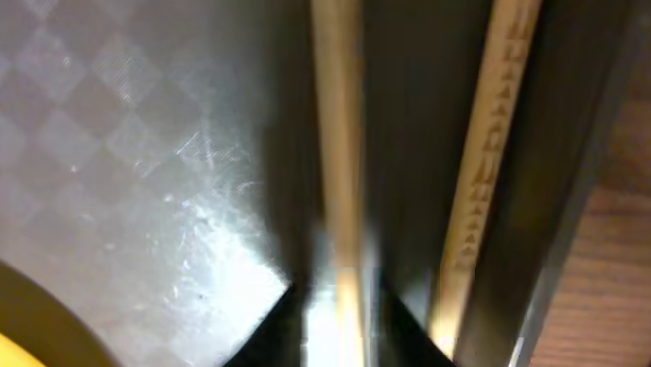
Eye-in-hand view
Out of the surface at column 312, row 305 and the surface at column 644, row 15, the one further from the camera is the surface at column 312, row 305.
The camera depth at the surface at column 193, row 125 is 0.085 m.
The surface at column 594, row 103 sits 0.076 m from the camera.
In camera coordinates, the surface at column 632, row 41 has a depth of 0.071 m.
Between the surface at column 594, row 103 and the surface at column 286, row 263, the distance is 0.083 m.
In camera coordinates, the surface at column 119, row 60 has a depth of 0.081 m.
The photo places the surface at column 286, row 263 at a depth of 0.097 m.
